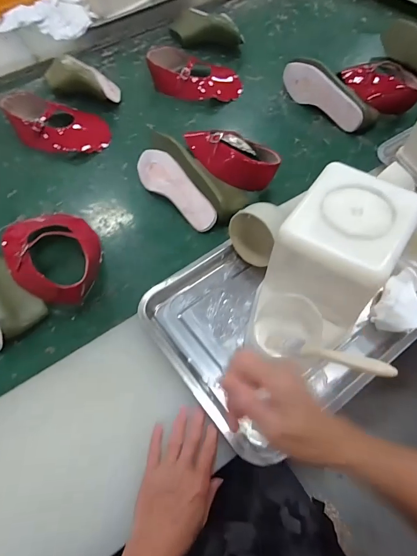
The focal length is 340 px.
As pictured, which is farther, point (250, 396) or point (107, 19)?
point (107, 19)

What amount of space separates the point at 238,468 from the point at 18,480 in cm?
31.5

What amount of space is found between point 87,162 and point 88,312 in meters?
0.378

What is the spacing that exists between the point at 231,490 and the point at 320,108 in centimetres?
85.0

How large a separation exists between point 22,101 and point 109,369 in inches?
27.15

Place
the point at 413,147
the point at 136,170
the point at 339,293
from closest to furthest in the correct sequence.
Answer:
the point at 339,293
the point at 413,147
the point at 136,170

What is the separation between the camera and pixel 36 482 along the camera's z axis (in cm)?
44.4

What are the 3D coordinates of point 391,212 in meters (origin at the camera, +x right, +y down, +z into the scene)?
(0.211, -0.074, 0.405)

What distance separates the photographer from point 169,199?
0.696 metres

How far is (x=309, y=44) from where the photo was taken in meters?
1.052

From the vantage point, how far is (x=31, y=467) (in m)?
0.447

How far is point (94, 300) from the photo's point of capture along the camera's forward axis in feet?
1.929

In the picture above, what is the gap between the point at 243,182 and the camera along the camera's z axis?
69.0 centimetres

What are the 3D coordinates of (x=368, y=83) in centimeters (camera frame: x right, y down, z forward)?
(36.1, -43.7, 80.7)

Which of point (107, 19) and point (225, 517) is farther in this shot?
point (107, 19)

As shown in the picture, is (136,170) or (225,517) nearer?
(225,517)

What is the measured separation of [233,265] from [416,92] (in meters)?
0.600

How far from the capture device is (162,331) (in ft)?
1.630

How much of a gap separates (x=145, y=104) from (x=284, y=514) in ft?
3.072

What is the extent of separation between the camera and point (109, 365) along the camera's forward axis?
0.501 metres

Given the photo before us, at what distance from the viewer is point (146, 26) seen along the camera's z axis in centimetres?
109.0

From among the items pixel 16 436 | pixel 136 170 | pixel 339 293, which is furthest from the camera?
pixel 136 170

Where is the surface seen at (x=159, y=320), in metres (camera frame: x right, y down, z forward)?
(-0.074, 0.066, 0.505)
